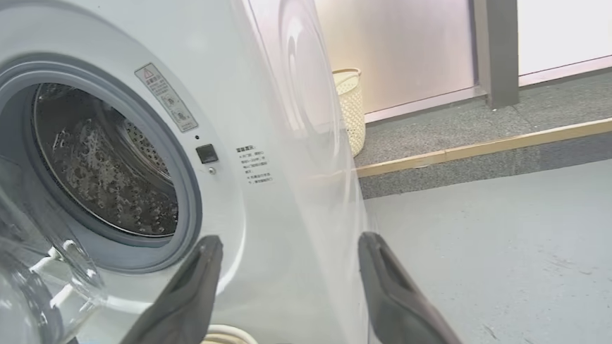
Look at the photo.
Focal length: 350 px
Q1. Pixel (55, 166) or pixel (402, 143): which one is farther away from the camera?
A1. Pixel (402, 143).

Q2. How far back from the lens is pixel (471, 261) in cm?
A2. About 78.0 cm.

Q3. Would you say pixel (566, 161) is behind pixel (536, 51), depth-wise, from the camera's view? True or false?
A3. False.

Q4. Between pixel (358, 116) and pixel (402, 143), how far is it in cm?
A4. About 17.3 cm.

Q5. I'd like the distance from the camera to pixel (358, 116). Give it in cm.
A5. About 110.7 cm.

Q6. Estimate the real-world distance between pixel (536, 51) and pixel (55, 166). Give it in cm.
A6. About 138.5 cm.

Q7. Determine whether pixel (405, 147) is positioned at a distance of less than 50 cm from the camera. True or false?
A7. False.

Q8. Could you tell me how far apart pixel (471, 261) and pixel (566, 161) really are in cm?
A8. About 45.1 cm.

